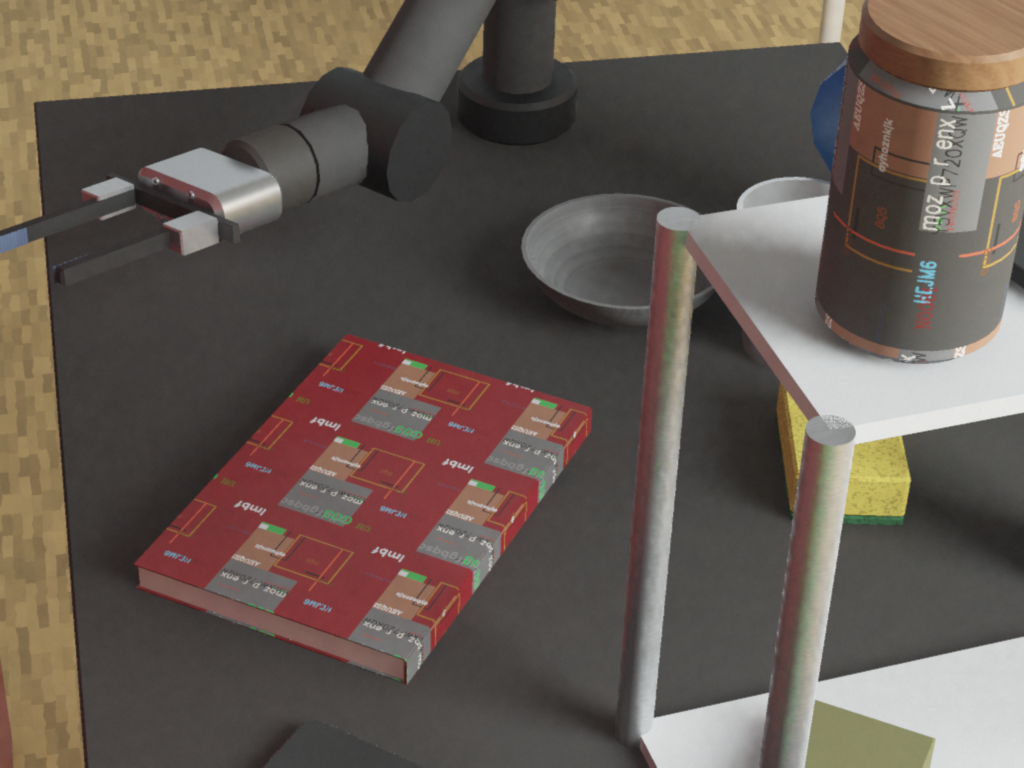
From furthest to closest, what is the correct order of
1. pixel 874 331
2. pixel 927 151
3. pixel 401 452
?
pixel 401 452, pixel 874 331, pixel 927 151

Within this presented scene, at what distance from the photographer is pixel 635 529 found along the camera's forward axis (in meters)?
1.065

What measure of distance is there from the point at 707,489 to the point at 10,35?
209.2 centimetres

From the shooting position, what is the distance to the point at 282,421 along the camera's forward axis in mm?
1330

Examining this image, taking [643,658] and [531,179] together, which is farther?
[531,179]

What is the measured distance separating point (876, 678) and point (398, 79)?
1.658 feet

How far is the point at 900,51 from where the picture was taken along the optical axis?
2.652 ft

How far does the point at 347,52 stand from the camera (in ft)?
10.322

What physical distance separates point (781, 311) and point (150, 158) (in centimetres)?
79.8

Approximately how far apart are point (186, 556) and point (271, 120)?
51.5 cm

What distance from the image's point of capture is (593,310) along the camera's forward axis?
4.627 feet

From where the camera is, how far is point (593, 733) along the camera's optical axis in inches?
45.46

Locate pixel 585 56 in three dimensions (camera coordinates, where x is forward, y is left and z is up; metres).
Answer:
(3.158, -0.105, 0.466)

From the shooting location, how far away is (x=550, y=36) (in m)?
1.612

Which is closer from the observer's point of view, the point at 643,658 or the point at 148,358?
the point at 643,658

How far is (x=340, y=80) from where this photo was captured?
1.426 meters

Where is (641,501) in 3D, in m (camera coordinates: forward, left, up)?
(1.052, -0.061, -0.056)
